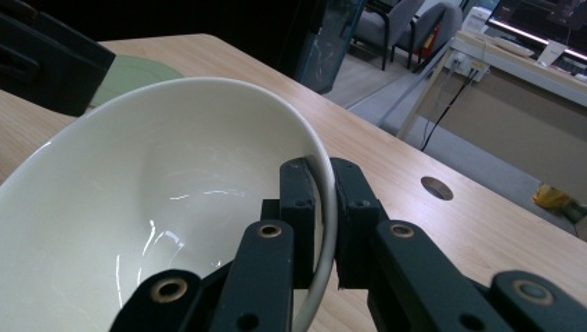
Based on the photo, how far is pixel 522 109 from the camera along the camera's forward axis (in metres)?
1.32

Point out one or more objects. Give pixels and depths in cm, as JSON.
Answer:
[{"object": "light desk", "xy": [511, 62], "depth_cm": 126.8}]

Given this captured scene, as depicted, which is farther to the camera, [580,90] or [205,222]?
[580,90]

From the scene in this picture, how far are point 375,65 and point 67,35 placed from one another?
3.39 metres

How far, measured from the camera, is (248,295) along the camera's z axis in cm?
5.0

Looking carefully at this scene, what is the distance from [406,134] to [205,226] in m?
1.65

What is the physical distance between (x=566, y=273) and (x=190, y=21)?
143.1 cm

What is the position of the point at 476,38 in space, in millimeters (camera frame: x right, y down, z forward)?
(845, -587, 1370)

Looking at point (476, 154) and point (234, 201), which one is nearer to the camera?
point (234, 201)

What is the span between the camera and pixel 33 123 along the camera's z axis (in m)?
0.30

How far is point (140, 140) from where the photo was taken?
135 millimetres

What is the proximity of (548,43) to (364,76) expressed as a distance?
5.150ft

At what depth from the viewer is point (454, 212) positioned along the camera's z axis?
402 millimetres

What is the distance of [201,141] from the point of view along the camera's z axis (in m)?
0.14

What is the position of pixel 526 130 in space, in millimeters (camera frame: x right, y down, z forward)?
(1049, -157, 1339)

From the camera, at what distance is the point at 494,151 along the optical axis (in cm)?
143.8

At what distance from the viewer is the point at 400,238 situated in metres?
0.07

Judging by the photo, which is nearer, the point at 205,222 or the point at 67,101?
the point at 67,101
